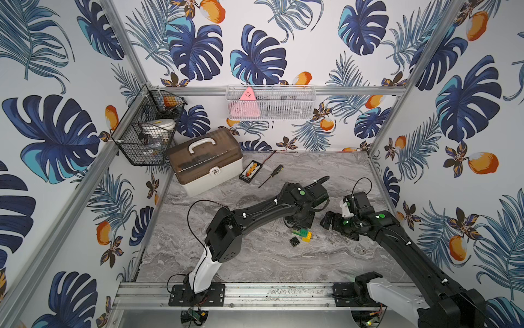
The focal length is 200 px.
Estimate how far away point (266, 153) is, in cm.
123.1
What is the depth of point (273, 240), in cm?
89.4
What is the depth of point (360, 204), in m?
0.633
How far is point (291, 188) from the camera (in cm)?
59.7
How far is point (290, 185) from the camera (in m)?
0.625
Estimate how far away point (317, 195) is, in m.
0.642
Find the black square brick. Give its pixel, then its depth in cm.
(294, 242), 87.2 cm
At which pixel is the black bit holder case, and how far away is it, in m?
(250, 171), 1.114 m
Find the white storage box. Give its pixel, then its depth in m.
(203, 163), 0.901 m
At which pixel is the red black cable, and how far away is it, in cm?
(274, 152), 123.4 cm
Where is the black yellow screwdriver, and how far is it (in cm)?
(277, 170), 111.6 cm
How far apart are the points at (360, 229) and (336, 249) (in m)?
0.324
